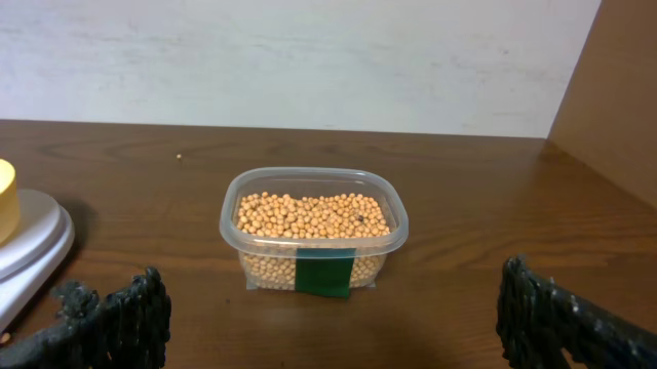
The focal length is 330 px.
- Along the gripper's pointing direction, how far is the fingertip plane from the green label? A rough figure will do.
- around 14 cm
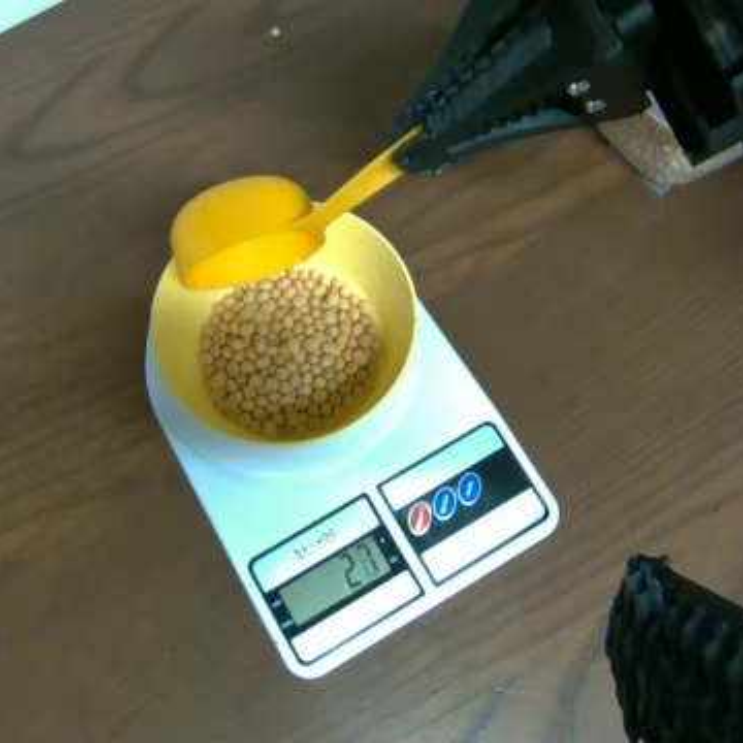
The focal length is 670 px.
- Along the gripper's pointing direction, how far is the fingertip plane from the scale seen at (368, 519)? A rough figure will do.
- around 19 cm
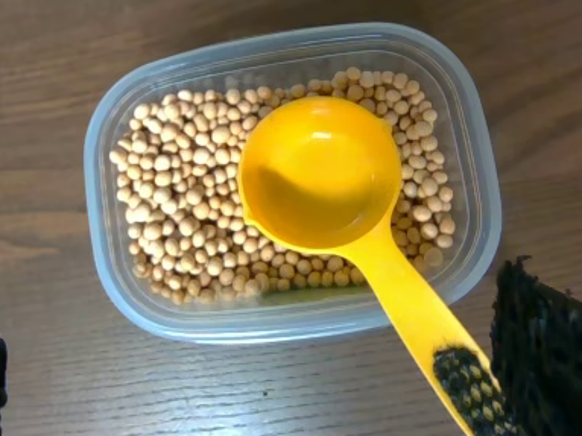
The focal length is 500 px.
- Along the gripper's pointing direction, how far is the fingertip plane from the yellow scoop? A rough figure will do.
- around 12 cm
